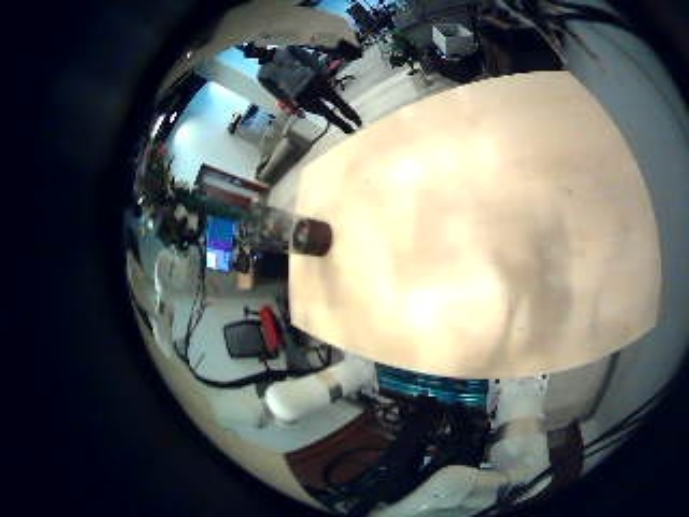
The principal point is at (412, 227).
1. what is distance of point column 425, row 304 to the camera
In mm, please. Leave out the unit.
317
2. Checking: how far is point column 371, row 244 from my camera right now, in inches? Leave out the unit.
16.2
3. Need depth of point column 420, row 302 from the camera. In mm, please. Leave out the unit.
322
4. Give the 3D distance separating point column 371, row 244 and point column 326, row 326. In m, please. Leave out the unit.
0.331
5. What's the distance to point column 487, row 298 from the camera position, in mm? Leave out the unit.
267
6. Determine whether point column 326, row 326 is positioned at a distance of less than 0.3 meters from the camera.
No
